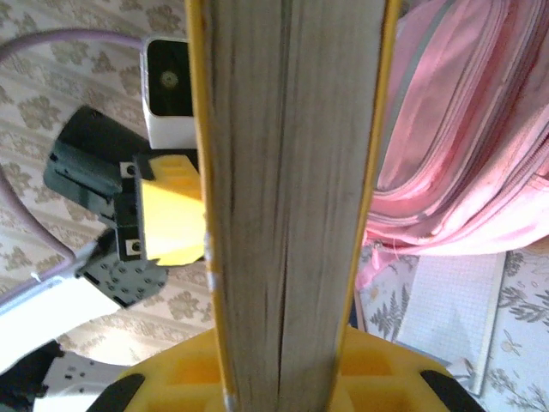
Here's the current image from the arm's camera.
Along the image's vertical axis, the grid notebook is displaced from the pink bag at (464,179) in this direction: down.
Side of the pink bag at (464,179) the gripper is on (as seen in the image): left
In image terms, to be aligned with the gripper, the grid notebook must travel to the left.
